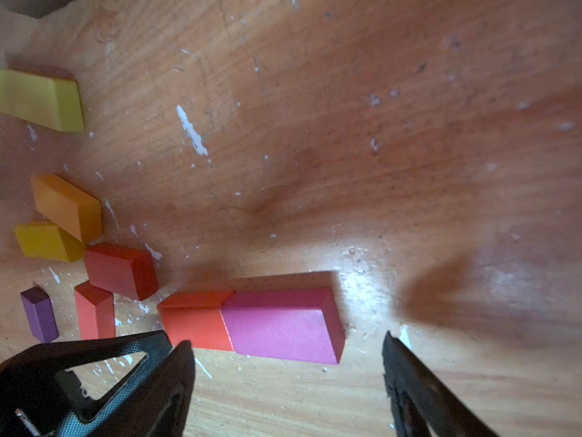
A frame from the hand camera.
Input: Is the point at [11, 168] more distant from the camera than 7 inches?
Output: yes
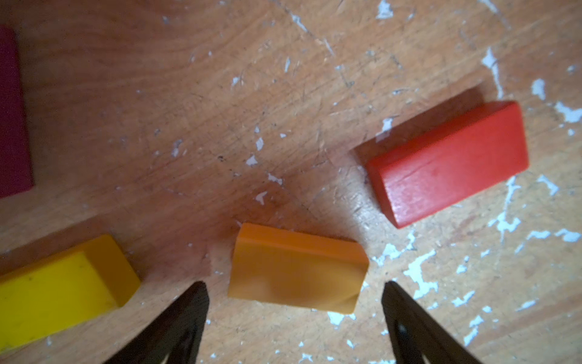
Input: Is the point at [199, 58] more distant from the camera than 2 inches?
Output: yes
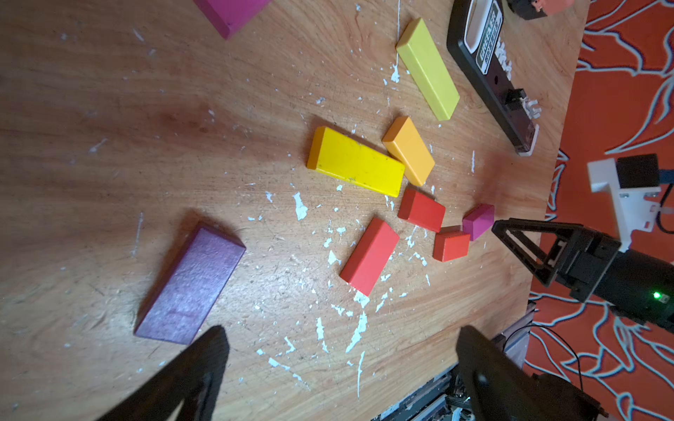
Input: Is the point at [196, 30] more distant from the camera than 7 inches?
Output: no
